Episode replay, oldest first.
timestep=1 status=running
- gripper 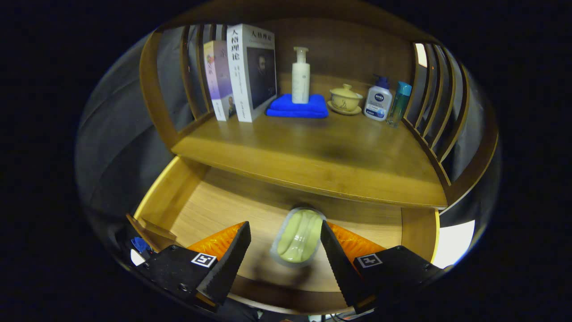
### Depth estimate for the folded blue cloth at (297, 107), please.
306 millimetres.

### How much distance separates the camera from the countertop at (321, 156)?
217 millimetres.

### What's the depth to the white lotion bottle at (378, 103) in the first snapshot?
272 millimetres.

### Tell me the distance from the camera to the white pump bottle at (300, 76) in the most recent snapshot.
280 millimetres.

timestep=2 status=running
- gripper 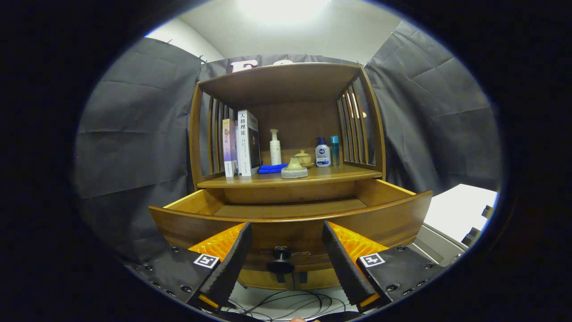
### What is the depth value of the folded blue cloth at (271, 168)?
541 millimetres.

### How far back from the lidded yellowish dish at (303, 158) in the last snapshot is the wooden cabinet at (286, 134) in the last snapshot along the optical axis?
98 millimetres.

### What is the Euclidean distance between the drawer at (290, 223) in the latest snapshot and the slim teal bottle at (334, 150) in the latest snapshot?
486 millimetres.

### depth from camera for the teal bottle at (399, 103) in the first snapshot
238 millimetres.

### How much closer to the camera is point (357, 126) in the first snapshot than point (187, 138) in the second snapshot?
547 millimetres.

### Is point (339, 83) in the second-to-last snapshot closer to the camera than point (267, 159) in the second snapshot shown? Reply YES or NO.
YES.

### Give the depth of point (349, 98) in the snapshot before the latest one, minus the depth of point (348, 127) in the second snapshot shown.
-287 millimetres.

